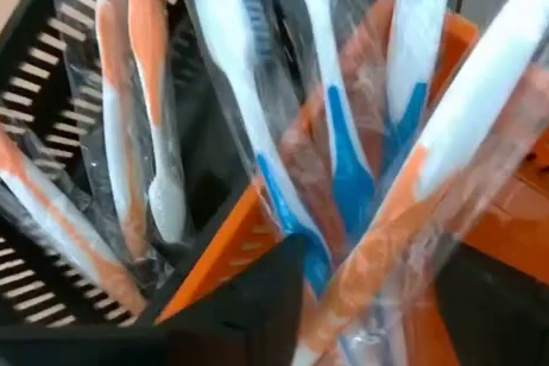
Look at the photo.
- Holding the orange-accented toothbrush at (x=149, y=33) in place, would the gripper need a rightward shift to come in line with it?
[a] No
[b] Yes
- [a]
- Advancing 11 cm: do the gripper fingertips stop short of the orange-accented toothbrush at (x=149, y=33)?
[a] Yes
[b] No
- [b]
